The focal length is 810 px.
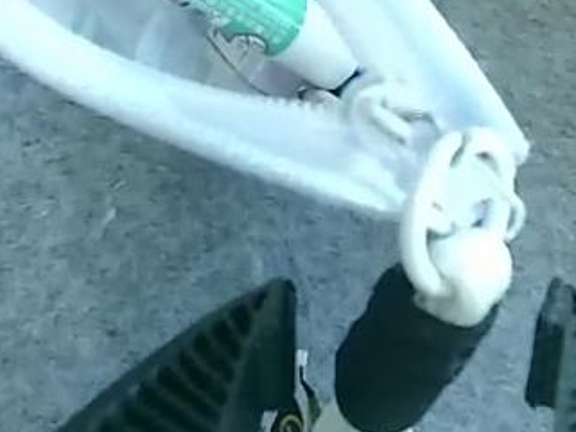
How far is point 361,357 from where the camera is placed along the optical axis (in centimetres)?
12.5

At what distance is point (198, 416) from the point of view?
0.331 ft

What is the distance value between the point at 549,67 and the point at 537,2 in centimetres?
5.0

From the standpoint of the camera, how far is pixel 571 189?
29.8 centimetres

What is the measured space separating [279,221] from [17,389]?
9.0 cm

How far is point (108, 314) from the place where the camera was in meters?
0.229

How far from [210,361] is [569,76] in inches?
11.02

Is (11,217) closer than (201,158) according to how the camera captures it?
Yes

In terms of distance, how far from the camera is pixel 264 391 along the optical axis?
0.397 ft

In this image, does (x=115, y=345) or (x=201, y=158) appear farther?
(x=201, y=158)

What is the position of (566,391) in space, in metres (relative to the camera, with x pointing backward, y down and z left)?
(-0.100, 0.022, -0.035)

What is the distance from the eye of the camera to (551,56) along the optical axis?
1.147ft

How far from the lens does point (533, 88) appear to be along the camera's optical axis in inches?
13.06

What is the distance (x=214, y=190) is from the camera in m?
0.263

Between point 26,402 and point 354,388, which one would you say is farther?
point 26,402

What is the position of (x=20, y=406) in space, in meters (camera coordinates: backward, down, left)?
(-0.209, 0.046, 0.065)

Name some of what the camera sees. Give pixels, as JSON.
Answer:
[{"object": "pouch", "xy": [122, 86]}]

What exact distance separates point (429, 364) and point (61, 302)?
0.443 ft
